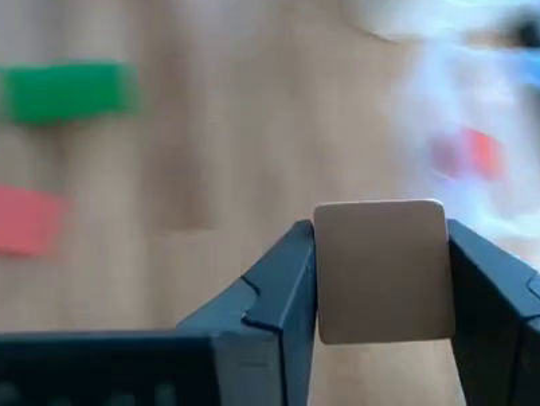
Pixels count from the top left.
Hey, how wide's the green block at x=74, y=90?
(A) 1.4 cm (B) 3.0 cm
B
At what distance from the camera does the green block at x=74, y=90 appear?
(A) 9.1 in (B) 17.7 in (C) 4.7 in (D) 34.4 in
A
